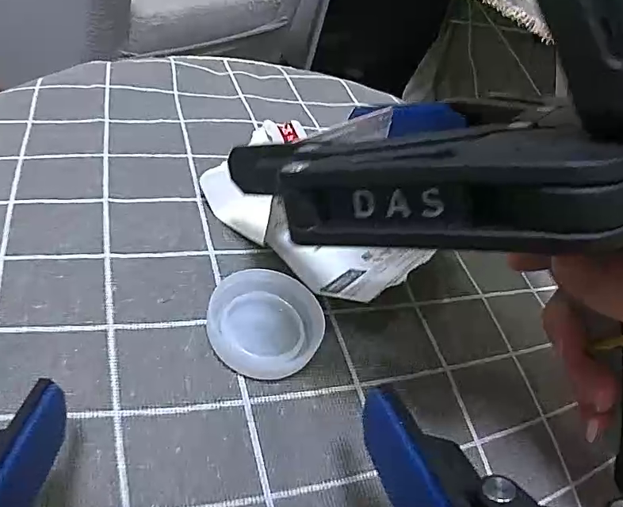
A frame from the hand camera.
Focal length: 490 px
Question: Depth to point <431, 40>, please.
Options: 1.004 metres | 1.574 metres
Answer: 1.574 metres

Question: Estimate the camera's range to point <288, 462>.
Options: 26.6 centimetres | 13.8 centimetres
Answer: 13.8 centimetres

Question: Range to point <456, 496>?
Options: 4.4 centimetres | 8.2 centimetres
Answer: 8.2 centimetres

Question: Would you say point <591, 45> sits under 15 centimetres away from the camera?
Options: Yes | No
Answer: Yes

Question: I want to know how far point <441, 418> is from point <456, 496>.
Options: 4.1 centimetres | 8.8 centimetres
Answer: 8.8 centimetres

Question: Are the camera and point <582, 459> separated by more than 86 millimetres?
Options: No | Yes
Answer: Yes

